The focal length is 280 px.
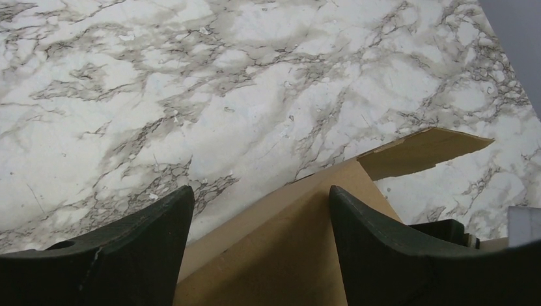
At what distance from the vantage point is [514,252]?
40 millimetres

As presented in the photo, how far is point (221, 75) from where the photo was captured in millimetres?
342

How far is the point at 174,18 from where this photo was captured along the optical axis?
33.8 cm

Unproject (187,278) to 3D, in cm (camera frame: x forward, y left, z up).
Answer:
(12.9, 3.8, -5.8)

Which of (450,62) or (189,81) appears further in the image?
(450,62)

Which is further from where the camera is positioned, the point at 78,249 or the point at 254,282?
the point at 254,282

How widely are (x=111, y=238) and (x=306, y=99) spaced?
1.047ft

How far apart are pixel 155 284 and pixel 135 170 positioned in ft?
0.72

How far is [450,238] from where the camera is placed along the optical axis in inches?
7.73

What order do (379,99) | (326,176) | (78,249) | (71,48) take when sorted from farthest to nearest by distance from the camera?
(379,99) → (71,48) → (326,176) → (78,249)

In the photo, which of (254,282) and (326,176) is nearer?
(254,282)

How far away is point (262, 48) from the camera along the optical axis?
14.40 inches

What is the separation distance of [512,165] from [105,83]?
61.6 cm

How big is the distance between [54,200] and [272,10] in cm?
33.7

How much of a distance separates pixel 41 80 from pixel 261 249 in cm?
29.4

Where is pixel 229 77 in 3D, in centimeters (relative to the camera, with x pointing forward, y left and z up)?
(34.4, 5.0, 9.1)

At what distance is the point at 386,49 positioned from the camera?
0.43m

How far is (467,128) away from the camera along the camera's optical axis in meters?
0.45

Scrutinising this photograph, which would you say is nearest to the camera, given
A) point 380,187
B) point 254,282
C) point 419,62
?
point 254,282

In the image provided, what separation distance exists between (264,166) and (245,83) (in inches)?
4.16

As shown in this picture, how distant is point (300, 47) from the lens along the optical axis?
38.3cm

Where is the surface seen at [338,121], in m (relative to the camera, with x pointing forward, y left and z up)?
(0.380, -0.092, 0.042)

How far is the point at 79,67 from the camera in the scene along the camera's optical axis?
29.7 centimetres
